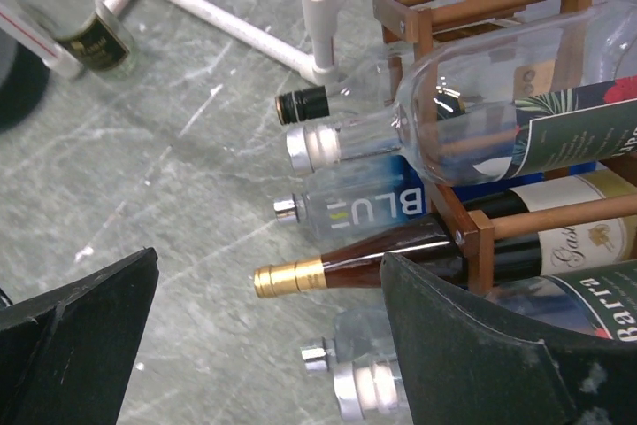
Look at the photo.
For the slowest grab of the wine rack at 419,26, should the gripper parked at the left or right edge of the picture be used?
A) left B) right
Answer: A
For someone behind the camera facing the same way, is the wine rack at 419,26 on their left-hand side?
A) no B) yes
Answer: A
